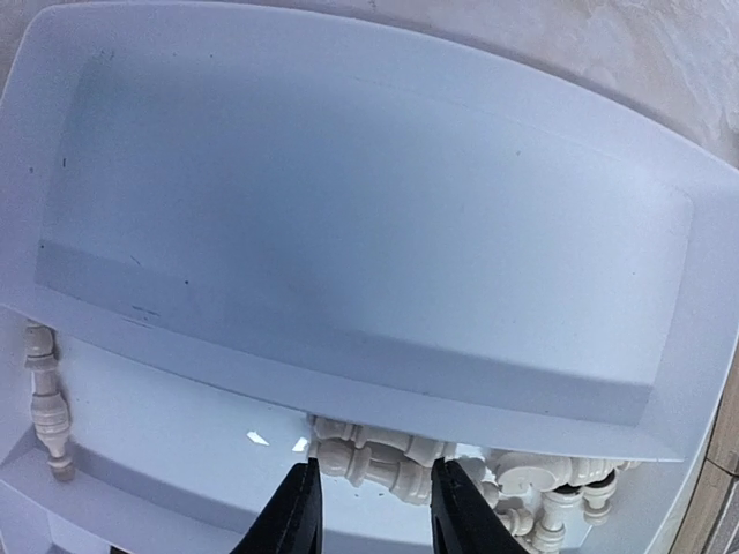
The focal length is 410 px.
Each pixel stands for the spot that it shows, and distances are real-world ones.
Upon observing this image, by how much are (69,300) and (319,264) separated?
0.099 m

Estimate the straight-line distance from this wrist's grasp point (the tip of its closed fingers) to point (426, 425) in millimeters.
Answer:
31

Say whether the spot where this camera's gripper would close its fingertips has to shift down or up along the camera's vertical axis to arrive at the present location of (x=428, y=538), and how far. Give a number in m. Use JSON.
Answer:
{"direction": "down", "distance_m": 0.053}

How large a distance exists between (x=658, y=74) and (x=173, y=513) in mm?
274

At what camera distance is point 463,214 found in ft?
0.422

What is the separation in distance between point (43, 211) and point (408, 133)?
0.476ft

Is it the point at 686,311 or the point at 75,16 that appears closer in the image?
the point at 75,16

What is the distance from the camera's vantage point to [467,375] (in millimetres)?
133

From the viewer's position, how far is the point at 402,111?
0.126m

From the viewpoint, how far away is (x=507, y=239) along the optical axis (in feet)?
0.425

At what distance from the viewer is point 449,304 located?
131 millimetres

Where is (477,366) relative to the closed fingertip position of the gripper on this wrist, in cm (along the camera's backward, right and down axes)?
(-3.9, 3.5, -2.1)

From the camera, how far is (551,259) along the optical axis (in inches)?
5.14

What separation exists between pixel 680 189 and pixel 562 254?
2.54 inches

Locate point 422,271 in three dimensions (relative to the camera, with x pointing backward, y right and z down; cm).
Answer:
(-13.0, 1.6, -0.2)

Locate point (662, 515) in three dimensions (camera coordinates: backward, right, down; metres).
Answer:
(-0.105, 0.107, 0.088)

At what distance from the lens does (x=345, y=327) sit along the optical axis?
13.1 centimetres

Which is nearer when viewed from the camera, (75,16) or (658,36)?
(75,16)

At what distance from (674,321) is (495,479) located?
0.311ft

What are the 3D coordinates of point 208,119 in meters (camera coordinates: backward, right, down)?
(-0.125, -0.055, -0.054)

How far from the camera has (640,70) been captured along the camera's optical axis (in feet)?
0.418

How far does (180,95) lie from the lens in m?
0.124

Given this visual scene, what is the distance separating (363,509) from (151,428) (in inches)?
3.38

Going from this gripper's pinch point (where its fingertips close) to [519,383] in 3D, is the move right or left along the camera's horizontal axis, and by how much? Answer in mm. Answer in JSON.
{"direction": "right", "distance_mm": 51}
